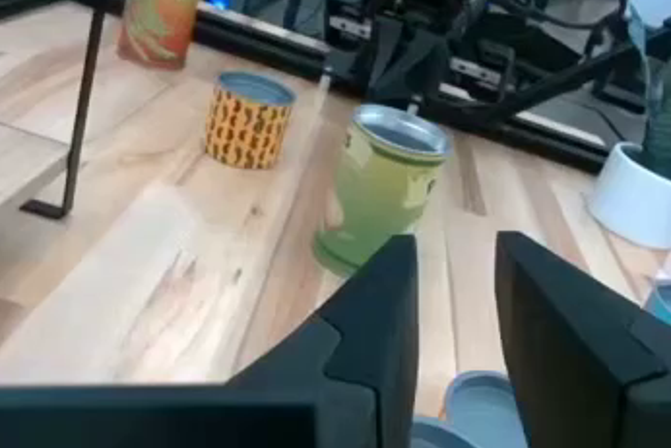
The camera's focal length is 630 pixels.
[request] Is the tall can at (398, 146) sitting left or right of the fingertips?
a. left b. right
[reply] a
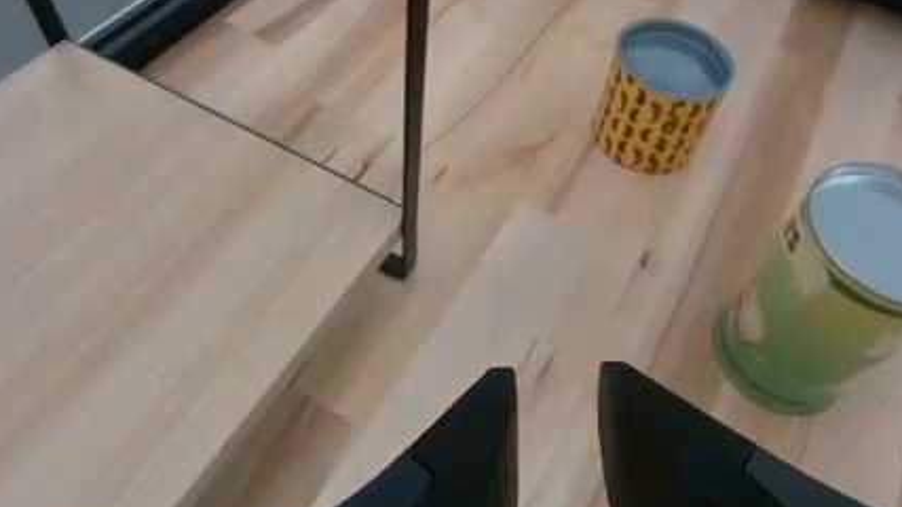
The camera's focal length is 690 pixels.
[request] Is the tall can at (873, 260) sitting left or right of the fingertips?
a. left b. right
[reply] b
